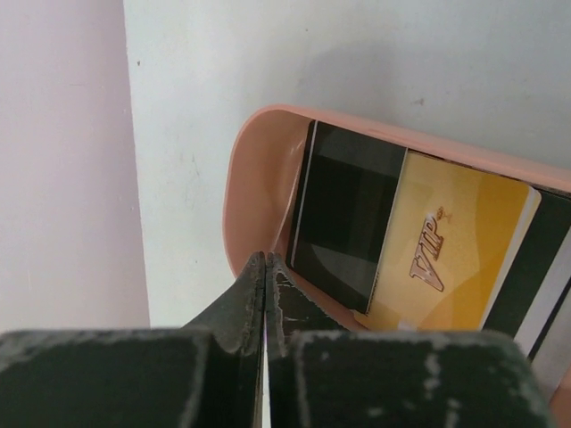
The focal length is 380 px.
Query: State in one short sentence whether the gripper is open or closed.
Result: The gripper looks closed, with its two dark fingers almost touching.
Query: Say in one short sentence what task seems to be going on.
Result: The gripper seems to be picking up or arranging flat, card-like items in a pink container.
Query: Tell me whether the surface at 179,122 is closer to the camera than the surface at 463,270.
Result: No.
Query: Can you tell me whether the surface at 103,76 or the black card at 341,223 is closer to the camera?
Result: The black card at 341,223.
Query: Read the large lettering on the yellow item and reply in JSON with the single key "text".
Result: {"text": "VIP"}
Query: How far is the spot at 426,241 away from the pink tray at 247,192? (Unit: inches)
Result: About 3.6 in.
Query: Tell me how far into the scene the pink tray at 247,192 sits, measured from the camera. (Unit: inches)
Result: About 7.8 in.
